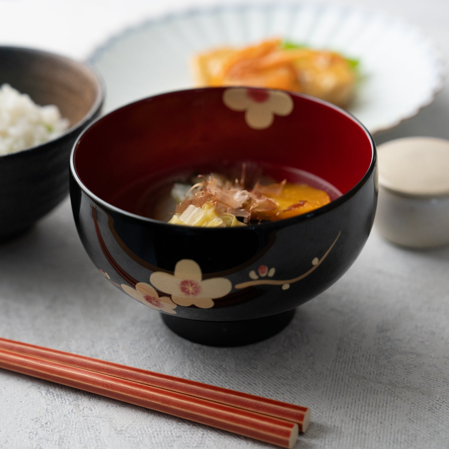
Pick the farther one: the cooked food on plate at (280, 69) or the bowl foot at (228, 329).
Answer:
cooked food on plate
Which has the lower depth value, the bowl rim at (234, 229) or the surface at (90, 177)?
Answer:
bowl rim at (234, 229)
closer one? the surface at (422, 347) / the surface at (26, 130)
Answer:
surface at (422, 347)
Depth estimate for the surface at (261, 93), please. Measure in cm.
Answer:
35.3
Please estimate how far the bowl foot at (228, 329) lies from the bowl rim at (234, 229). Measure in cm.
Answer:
6.4
